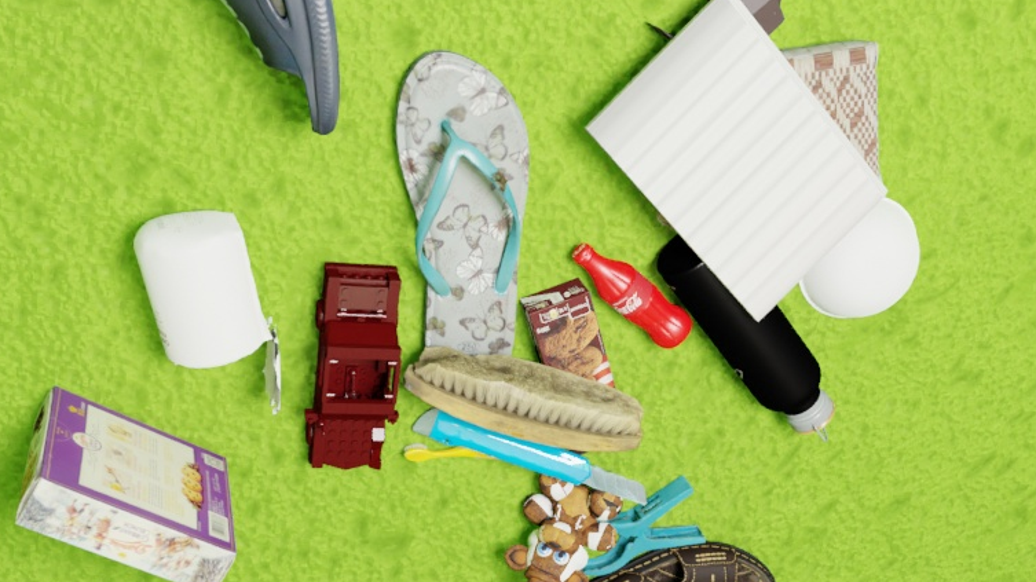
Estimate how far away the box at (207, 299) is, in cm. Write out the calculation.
Opposite edges: (208, 210), (274, 413)
True size across the view ~ 15.5 cm
Size in the image = sqrt((274 - 208)**2 + (413 - 210)**2) = 213 px
Focal length ~ 1260 px
Distance = focal length * true size / size in the image = 1260 * 15.5 / 213 = 91.7 cm
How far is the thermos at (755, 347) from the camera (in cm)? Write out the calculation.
Opposite edges: (674, 236), (824, 426)
True size across the view ~ 20.2 cm
Size in the image = sqrt((824 - 674)**2 + (426 - 236)**2) = 242 px
Distance = focal length * true size / size in the image = 1260 * 20.2 / 242 = 105.2 cm
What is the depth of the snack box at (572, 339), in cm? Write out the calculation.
Opposite edges: (570, 279), (606, 386)
True size across the view ~ 9.2 cm
Size in the image = sqrt((606 - 570)**2 + (386 - 279)**2) = 113 px
Distance = focal length * true size / size in the image = 1260 * 9.2 / 113 = 102.6 cm
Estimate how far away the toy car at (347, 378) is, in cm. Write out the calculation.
Opposite edges: (360, 264), (348, 468)
True size across the view ~ 15.7 cm
Size in the image = sqrt((360 - 348)**2 + (468 - 264)**2) = 204 px
Distance = focal length * true size / size in the image = 1260 * 15.7 / 204 = 97.0 cm
